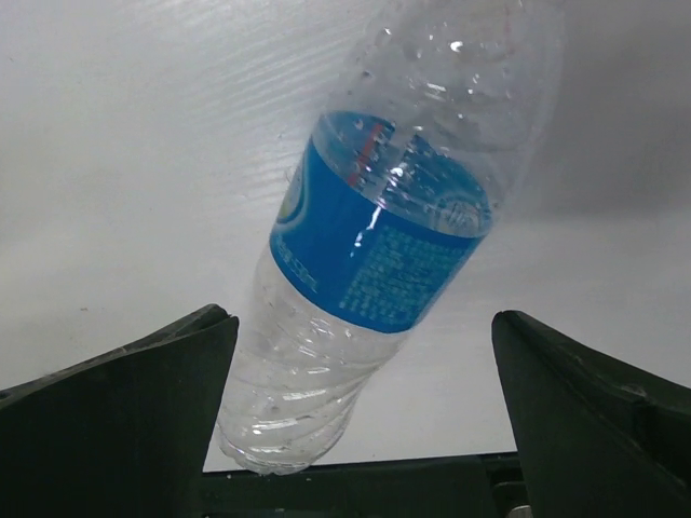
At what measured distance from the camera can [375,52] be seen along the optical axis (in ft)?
0.512

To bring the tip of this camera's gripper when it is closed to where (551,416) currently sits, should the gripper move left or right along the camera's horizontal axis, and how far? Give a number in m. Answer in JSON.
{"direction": "right", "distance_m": 0.039}

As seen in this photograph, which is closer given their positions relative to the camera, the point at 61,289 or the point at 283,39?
the point at 283,39

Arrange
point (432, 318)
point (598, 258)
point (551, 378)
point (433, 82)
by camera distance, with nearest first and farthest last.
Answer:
1. point (551, 378)
2. point (433, 82)
3. point (598, 258)
4. point (432, 318)

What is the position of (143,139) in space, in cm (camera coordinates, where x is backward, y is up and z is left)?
(-19.1, 4.8, 8.1)

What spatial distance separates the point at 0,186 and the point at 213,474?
219 mm

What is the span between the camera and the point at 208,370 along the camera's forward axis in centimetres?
12.7

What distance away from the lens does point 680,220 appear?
0.167 metres

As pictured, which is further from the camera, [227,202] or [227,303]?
[227,303]

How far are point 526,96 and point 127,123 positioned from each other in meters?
0.152

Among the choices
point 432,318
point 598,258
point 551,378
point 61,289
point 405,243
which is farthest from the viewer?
point 61,289

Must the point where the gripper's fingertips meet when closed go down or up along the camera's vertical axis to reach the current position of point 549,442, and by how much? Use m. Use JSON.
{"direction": "down", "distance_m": 0.023}

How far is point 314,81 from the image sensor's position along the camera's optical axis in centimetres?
16.5

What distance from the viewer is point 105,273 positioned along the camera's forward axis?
23.6cm

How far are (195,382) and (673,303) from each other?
18.8 cm

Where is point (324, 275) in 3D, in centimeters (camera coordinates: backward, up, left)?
(-13.8, -0.5, 0.6)

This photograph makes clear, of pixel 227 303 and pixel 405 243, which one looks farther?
pixel 227 303

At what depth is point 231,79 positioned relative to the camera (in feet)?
0.559

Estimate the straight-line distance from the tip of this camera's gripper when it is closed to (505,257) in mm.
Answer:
75

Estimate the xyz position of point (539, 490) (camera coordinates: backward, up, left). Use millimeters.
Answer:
(-107, -54, -46)

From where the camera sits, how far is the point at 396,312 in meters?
0.143

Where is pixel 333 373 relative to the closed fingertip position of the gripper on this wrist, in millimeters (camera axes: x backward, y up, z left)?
(-43, -30, 10)

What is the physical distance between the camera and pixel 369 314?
141 millimetres

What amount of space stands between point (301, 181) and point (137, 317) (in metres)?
0.155

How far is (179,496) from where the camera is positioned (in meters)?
0.110

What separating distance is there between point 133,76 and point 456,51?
119 mm

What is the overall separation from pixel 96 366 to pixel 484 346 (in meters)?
0.170
